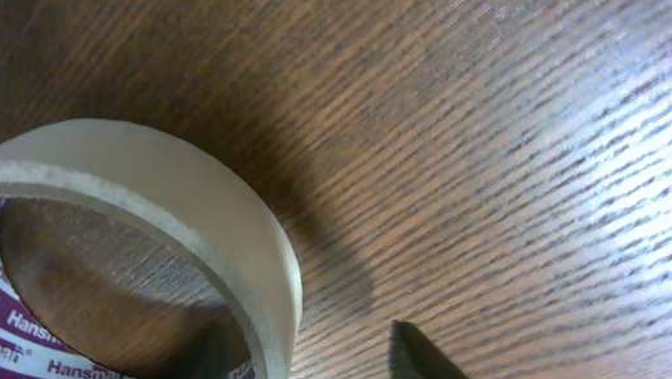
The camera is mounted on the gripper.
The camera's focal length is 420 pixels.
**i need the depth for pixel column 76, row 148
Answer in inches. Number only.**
2.9

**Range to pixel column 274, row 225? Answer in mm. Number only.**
95

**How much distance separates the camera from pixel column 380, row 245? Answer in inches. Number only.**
3.9

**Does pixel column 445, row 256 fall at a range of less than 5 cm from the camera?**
No.

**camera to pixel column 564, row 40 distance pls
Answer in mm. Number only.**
78

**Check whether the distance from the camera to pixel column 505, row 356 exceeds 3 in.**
Yes.

